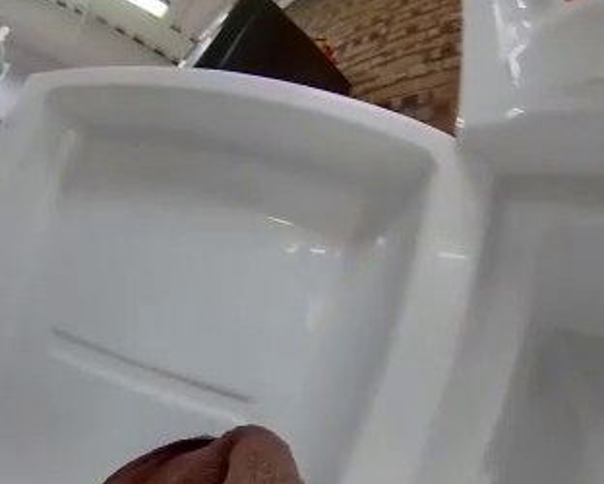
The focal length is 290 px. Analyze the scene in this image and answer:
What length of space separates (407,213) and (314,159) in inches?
2.38

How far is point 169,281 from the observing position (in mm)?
158

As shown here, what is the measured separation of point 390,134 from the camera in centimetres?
15.5

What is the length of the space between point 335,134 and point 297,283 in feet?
0.272

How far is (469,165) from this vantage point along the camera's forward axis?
15.1 centimetres

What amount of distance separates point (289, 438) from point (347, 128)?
0.549 ft

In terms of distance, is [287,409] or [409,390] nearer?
[409,390]

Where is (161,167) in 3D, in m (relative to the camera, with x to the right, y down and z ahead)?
(-0.087, -0.051, 0.180)

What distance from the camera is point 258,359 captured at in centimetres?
14.7

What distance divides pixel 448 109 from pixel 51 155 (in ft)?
2.465

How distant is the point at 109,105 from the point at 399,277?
0.199 m

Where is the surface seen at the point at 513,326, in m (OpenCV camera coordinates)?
(0.107, 0.035, 0.129)

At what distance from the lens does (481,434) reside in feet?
0.361

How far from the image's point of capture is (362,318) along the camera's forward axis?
0.147 metres

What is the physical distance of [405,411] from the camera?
0.111 m

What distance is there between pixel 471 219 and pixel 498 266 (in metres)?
0.026

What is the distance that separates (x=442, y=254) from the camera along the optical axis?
0.135 metres

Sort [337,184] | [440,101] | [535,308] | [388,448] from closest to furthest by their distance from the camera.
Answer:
[388,448], [535,308], [337,184], [440,101]

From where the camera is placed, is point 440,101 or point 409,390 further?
point 440,101

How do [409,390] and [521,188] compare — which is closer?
[409,390]

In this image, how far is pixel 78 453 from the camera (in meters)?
0.117

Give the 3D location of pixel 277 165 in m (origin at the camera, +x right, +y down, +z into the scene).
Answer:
(-0.014, -0.046, 0.182)

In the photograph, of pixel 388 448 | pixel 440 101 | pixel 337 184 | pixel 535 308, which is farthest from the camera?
pixel 440 101
